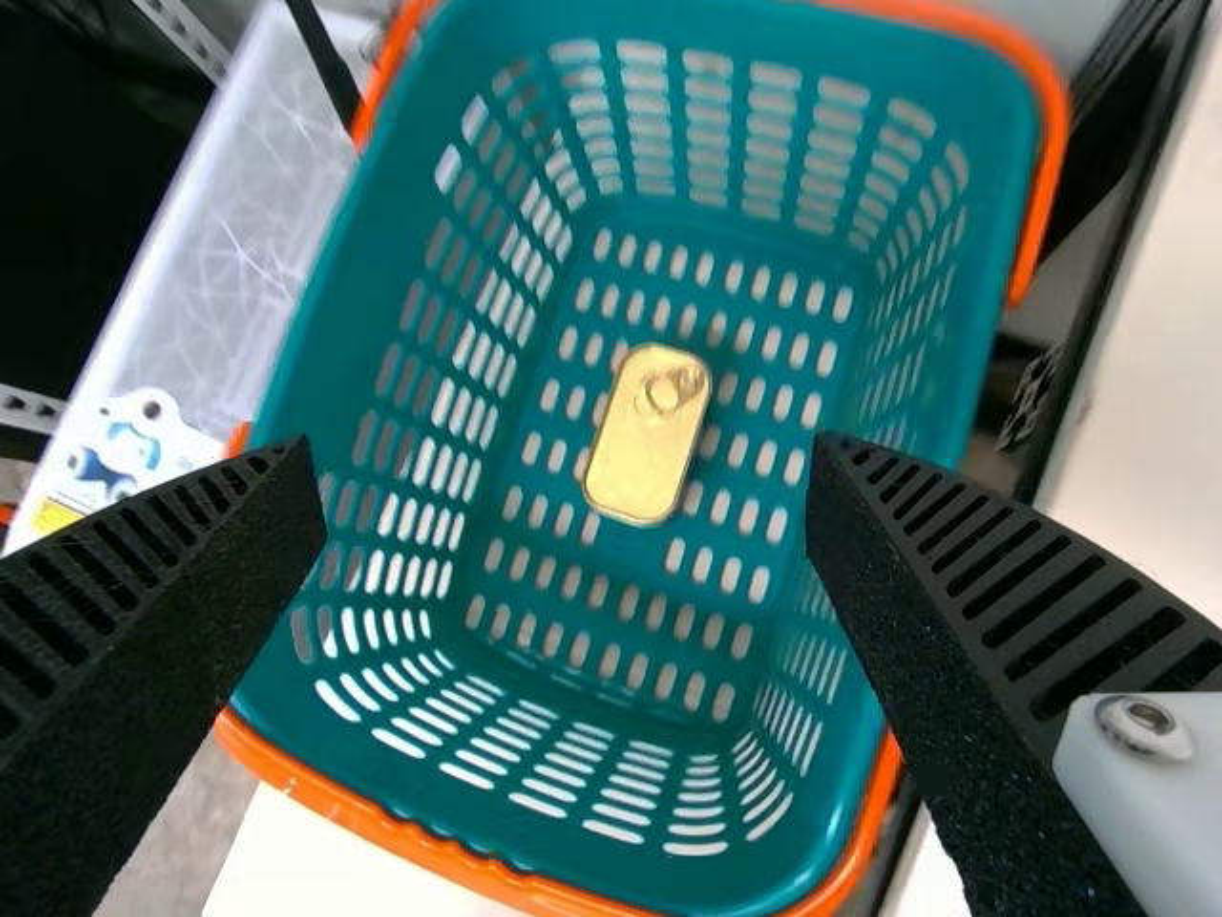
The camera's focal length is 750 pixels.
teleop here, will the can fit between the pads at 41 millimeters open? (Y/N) N.
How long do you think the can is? 105 millimeters.
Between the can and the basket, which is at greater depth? The can.
